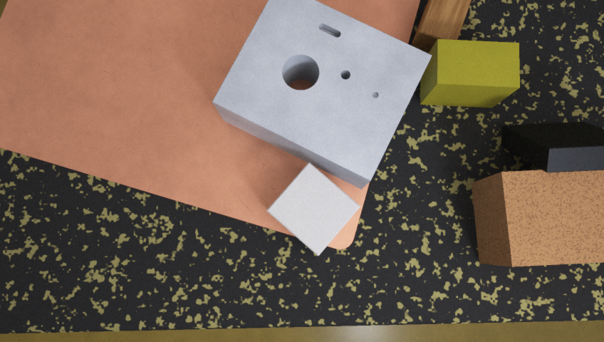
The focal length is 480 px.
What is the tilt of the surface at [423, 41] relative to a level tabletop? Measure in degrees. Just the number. 90
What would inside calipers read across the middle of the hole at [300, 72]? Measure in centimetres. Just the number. 2.7
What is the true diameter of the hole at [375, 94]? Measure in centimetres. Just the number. 0.5
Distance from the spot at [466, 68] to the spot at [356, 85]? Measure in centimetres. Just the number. 8.3
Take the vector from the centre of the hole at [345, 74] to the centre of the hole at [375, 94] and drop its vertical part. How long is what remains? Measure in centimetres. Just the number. 2.6
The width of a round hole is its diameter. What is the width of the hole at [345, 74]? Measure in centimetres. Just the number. 0.7
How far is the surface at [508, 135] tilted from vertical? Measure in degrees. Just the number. 0
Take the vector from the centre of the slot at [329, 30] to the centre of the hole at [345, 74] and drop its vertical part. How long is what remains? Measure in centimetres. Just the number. 3.6
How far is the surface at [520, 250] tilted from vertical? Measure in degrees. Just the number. 90
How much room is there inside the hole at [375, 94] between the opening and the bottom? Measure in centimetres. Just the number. 0.3
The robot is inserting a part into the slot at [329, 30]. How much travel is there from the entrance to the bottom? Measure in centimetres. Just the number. 0.9
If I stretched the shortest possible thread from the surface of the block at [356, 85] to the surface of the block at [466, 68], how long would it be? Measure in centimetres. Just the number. 0.5
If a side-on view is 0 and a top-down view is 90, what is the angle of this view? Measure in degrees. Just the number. 81
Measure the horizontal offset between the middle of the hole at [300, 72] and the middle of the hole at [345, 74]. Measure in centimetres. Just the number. 3.3
